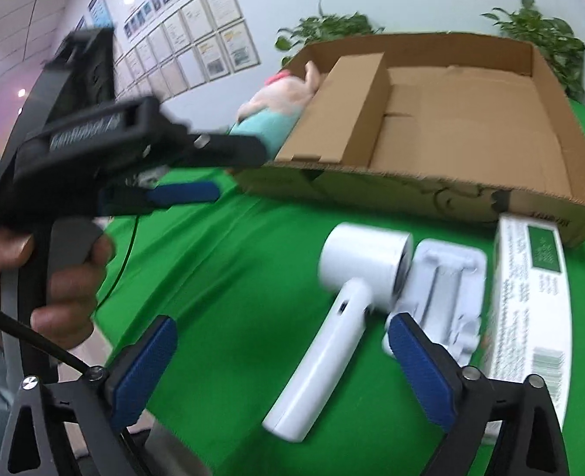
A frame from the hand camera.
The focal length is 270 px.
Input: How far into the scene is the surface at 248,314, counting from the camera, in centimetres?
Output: About 23.5 centimetres.
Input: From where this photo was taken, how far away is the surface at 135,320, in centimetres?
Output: About 25.6 centimetres.
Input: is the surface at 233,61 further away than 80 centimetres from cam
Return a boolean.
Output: True
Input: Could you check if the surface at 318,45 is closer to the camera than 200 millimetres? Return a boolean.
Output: False
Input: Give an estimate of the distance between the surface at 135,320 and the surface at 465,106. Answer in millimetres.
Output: About 519 millimetres.
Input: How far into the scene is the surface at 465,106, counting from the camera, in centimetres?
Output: About 30.0 centimetres.
